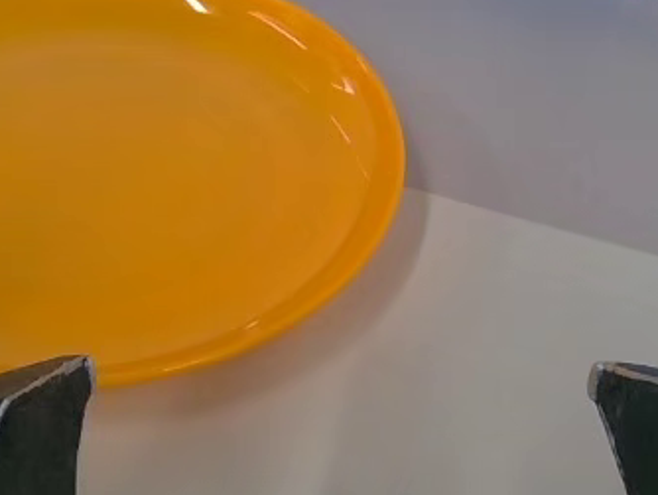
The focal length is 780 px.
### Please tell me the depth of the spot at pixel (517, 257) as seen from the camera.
~25.5 centimeters

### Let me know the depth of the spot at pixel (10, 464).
~7.0 centimeters

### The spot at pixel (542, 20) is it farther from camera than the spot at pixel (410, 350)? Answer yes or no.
yes

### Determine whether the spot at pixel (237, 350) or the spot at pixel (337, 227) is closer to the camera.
the spot at pixel (237, 350)

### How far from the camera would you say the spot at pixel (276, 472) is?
~18.8 centimeters

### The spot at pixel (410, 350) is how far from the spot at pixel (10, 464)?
~16.0 centimeters

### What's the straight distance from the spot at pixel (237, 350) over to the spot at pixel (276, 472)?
~3.2 centimeters

